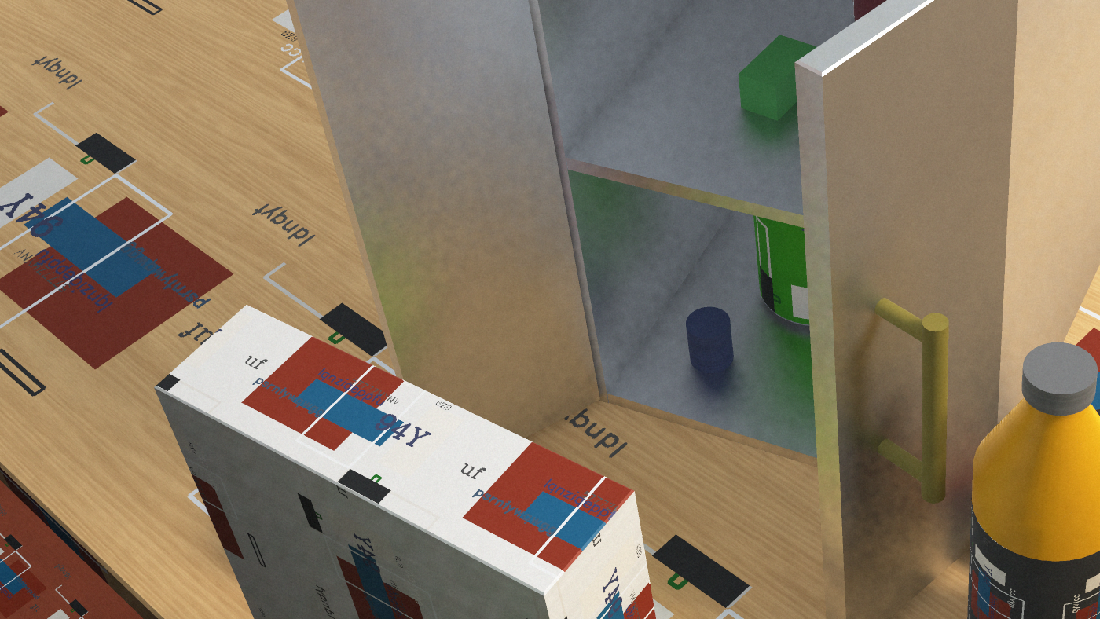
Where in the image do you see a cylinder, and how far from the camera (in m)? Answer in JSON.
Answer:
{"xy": [709, 339], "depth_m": 1.028}

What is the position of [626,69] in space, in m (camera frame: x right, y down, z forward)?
(0.042, -0.130, 0.960)

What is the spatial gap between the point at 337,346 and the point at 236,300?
0.090 meters

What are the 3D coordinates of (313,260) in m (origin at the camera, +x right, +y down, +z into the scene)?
(-0.158, -0.033, 1.185)

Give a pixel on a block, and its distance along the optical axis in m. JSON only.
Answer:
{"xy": [772, 78], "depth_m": 0.910}

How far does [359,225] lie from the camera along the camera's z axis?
2.900 feet

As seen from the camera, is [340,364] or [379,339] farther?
[379,339]

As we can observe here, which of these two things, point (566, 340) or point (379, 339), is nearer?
point (566, 340)

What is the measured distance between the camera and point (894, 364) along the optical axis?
0.787 m

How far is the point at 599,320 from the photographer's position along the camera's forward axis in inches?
39.83

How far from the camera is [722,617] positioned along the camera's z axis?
3.054 feet

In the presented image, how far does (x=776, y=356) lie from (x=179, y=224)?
0.443m

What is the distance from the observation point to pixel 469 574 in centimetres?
64.3

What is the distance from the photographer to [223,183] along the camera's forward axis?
1259 mm

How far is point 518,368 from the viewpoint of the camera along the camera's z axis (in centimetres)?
100.1

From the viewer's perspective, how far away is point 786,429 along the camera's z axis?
1.008 meters

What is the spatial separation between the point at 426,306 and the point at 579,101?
13.5 cm

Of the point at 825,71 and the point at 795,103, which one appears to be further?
the point at 795,103

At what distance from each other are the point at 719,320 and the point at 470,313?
162mm
